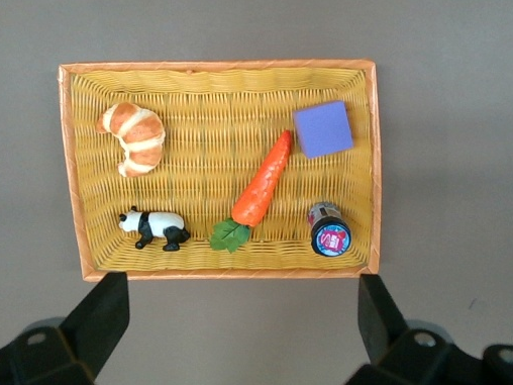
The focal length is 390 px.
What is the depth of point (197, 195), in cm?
56.2
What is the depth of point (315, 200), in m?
0.560
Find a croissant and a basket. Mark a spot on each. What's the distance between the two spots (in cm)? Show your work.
Croissant: pixel (137, 128), depth ~ 50.0 cm
Basket: pixel (225, 111), depth ~ 54.6 cm
Gap across the image ~ 11.1 cm
Depth gap = 54.6 - 50.0 = 4.6 cm
Distance = sqrt(gap across the image**2 + depth gap**2) = sqrt(11.1**2 + 4.6**2) = 12.0 cm
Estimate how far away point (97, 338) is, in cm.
12.4
